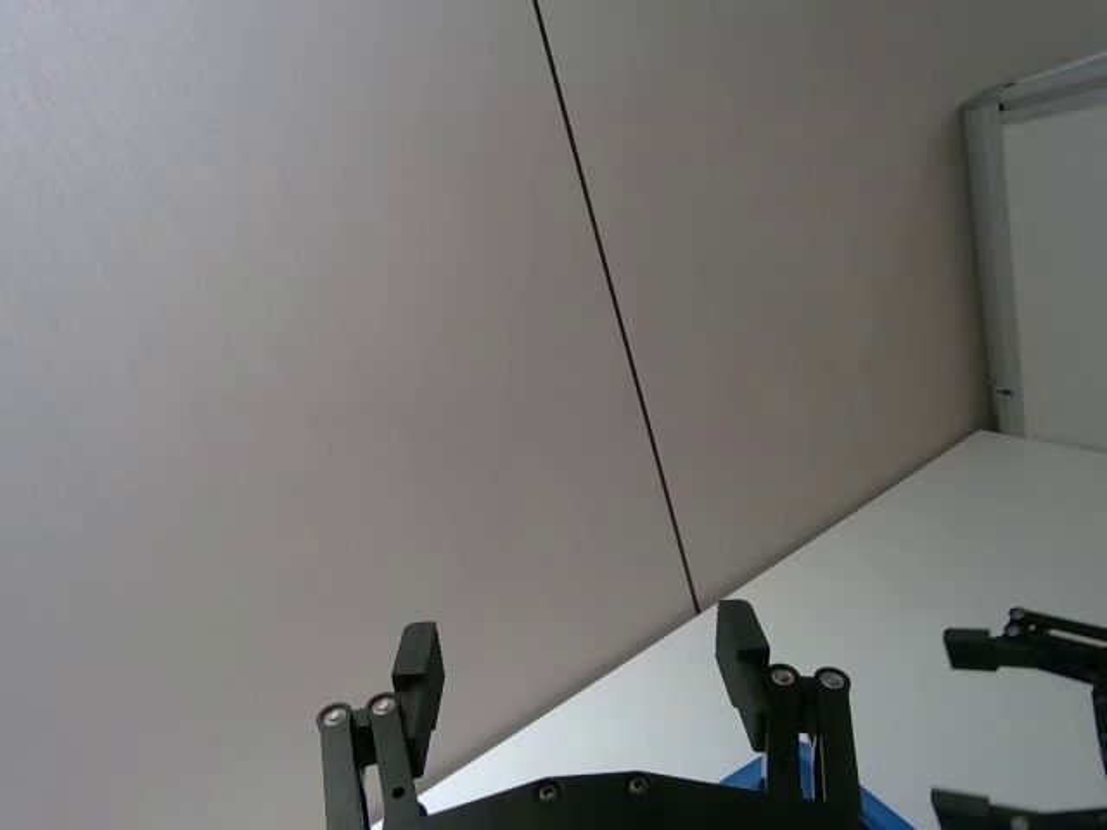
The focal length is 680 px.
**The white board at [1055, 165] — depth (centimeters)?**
About 60.9 cm.

